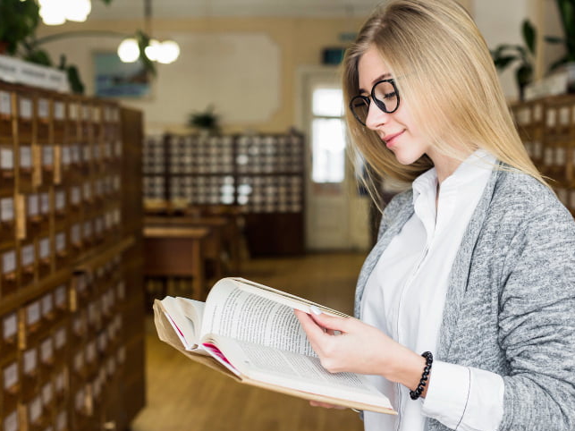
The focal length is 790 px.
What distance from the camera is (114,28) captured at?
10633 millimetres

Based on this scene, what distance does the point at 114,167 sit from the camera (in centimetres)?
364

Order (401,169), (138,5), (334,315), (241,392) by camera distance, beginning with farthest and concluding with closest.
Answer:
1. (138,5)
2. (241,392)
3. (401,169)
4. (334,315)

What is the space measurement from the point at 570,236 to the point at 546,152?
2.64 metres

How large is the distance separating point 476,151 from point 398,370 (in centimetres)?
34

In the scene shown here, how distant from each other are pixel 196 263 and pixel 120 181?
3.24 metres

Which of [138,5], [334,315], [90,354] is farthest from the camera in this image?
[138,5]

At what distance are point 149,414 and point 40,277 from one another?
6.41 feet

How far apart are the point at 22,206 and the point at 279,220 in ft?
26.4

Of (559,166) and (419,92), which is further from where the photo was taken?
(559,166)

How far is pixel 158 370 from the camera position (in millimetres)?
5274

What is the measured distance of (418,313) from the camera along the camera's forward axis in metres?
1.16

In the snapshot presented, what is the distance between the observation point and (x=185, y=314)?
1.13 m

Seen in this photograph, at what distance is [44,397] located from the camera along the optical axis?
8.83 feet

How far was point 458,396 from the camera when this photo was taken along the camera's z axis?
101 centimetres

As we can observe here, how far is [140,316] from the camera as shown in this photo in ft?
13.5

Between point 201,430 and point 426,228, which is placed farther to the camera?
point 201,430

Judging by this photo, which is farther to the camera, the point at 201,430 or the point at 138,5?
the point at 138,5

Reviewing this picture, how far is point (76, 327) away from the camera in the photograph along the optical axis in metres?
3.04

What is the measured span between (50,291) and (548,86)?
7.43 ft

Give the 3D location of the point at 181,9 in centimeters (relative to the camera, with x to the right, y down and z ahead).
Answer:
(-142, -275, 1062)

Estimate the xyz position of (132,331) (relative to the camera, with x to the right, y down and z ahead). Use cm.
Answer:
(-79, 59, 399)

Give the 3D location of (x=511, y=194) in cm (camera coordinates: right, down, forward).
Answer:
(31, -3, 108)
